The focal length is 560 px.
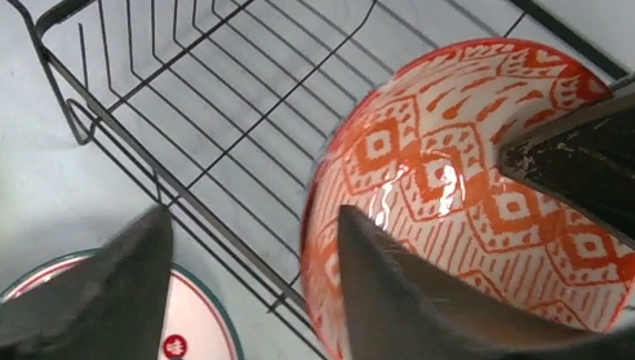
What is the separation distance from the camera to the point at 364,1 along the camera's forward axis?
60.6 centimetres

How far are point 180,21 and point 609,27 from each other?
20.22 inches

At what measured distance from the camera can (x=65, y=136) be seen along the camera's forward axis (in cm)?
46.7

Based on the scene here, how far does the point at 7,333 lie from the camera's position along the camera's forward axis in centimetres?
6.3

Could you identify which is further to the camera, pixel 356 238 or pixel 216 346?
pixel 216 346

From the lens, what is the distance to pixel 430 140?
0.213 m

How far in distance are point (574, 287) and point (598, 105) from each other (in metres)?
0.071

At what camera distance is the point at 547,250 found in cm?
21.7

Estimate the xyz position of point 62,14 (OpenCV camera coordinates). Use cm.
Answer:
(-16.9, -10.9, 34.6)

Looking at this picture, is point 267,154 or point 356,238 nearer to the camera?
point 356,238

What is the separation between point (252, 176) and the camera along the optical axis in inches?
19.01

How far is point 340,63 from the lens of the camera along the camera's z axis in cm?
55.8

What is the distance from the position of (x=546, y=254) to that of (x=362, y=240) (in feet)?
0.416

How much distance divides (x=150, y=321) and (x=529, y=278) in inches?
5.96

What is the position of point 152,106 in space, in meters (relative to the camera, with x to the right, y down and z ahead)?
(-0.151, -0.067, 0.491)

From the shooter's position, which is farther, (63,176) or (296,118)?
(296,118)

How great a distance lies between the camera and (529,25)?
0.661 metres

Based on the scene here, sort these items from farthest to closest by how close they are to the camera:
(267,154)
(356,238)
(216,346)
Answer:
(267,154) > (216,346) > (356,238)

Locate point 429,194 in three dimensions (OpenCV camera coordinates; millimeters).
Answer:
(42, 5, 220)

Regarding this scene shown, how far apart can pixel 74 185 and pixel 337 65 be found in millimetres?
275

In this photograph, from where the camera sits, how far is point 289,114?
51.9cm

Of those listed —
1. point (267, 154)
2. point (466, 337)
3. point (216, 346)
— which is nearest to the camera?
point (466, 337)

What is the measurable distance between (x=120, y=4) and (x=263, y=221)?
0.266 meters
